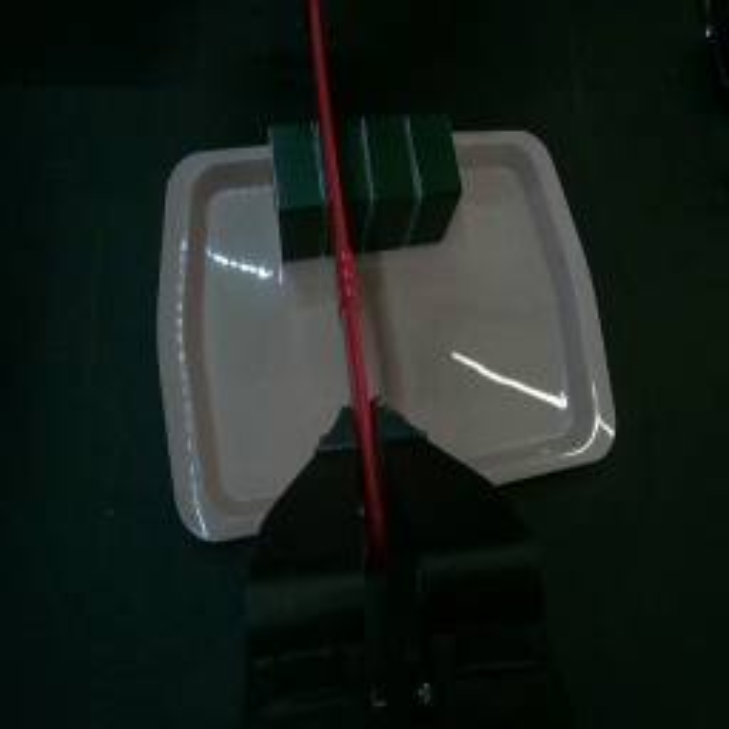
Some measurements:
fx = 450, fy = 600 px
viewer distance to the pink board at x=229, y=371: 233 mm
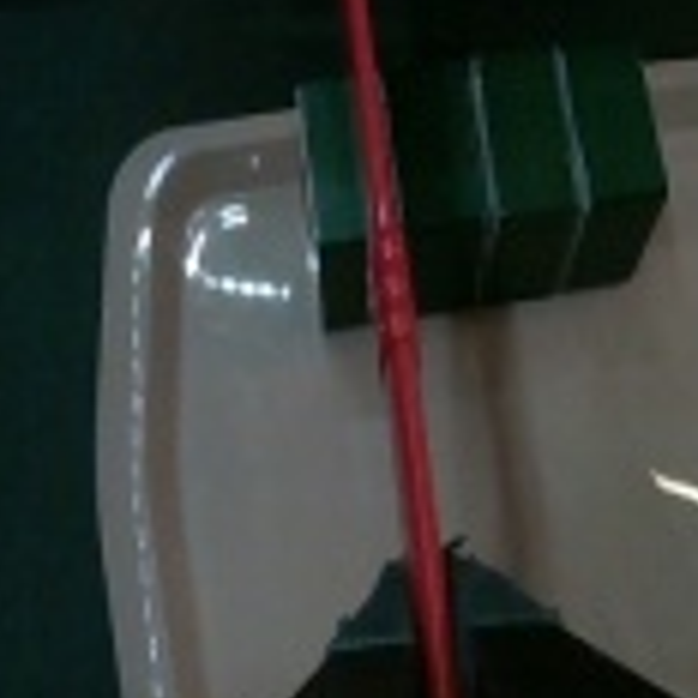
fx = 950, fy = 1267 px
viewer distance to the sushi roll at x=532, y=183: 250 mm
